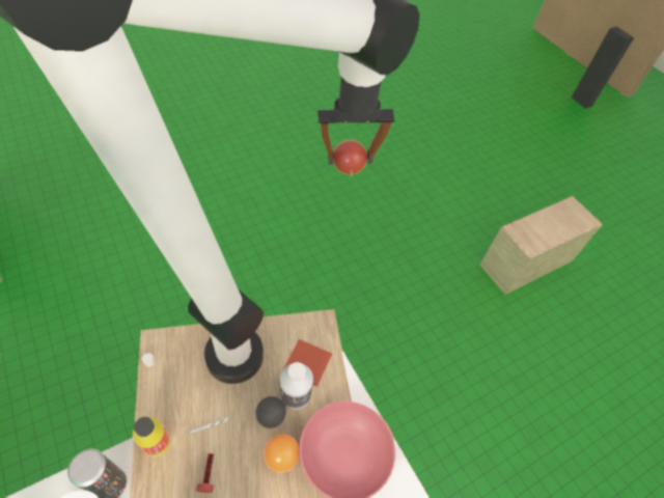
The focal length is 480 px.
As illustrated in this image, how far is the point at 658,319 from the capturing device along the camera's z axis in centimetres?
196.9

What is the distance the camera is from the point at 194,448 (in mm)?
872

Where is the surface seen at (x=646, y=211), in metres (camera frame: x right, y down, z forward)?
(1.522, -0.183, 2.335)

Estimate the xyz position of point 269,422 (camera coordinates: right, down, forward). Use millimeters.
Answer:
(-113, 312, 867)

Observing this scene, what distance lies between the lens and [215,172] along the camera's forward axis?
89.19 inches

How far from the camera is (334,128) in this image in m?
2.52

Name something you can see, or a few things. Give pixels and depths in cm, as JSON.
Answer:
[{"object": "bottle", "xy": [150, 436], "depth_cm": 79.8}, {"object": "bolt", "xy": [206, 476], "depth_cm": 82.9}, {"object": "ball", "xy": [271, 412], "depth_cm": 86.6}, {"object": "tile", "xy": [310, 358], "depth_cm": 98.8}]

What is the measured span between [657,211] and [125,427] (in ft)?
8.19

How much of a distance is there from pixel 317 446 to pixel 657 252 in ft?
6.60

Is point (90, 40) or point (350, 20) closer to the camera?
point (90, 40)

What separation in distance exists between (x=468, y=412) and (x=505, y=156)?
1.39m

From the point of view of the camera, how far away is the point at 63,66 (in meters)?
0.35

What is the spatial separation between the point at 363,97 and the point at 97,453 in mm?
664

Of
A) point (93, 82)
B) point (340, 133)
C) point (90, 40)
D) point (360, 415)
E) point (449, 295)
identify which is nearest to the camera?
point (90, 40)

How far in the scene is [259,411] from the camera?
2.862ft

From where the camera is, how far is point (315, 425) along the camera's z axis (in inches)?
34.93

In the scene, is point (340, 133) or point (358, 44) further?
point (340, 133)

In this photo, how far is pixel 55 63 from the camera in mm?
347
